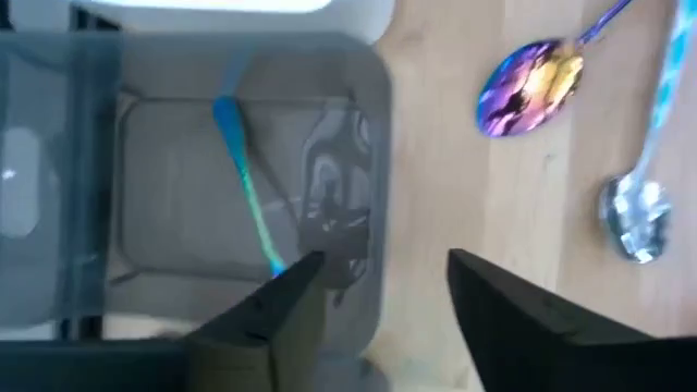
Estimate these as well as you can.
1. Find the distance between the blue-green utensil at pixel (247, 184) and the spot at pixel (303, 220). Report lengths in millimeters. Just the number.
44
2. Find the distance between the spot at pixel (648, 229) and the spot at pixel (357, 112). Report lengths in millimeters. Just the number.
176
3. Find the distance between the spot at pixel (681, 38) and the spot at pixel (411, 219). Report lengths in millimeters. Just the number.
180
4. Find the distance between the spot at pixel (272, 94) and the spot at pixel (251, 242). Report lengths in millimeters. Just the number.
98
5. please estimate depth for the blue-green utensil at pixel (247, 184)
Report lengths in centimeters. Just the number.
23.2
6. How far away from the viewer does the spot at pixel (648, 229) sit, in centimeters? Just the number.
19.0
